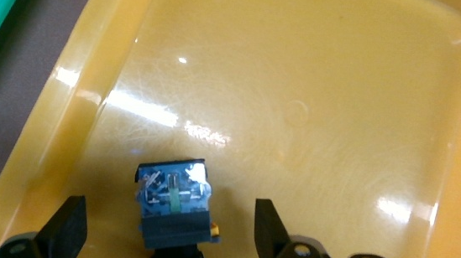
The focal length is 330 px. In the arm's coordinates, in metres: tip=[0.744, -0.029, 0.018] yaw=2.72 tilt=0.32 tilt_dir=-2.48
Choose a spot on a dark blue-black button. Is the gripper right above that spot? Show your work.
Dark blue-black button: pixel (174, 204)
Where the gripper would land: (173, 209)
Offset right in the picture ~ 0.000 m
Offset up in the picture ~ 0.004 m
Picture right, in the arm's axes = (cos(yaw), sin(yaw)) = (cos(2.72), sin(2.72)) = (-0.912, 0.409)
Picture up, in the arm's axes = (-sin(yaw), cos(yaw)) = (-0.409, -0.912)
Move = offset right * picture right + offset up * picture up = 0.000 * (-0.912, 0.409) + 0.004 * (-0.409, -0.912) = (-0.002, -0.004) m
Target = tip + move = (0.744, -0.029) + (-0.002, -0.004) = (0.742, -0.033) m
Length of the move = sqrt((-0.002)**2 + (-0.004)**2) = 0.004 m
Lined up (within 0.02 m)? 0.004 < 0.02, so yes
